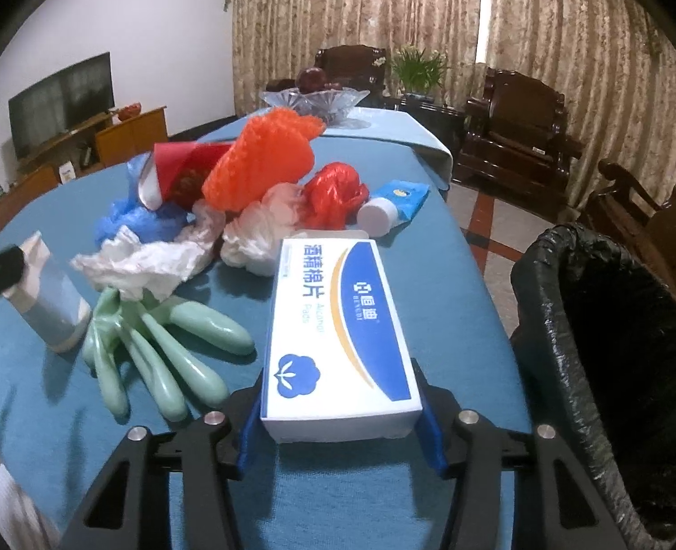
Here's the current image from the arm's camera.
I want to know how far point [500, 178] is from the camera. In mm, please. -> 1521 mm.
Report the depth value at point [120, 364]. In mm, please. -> 121 mm.
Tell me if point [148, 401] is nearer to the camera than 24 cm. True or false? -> True.
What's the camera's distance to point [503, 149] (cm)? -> 141.3 cm.
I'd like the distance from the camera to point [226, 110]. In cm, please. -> 314.7 cm.
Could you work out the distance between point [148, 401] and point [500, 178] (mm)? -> 1969 mm.
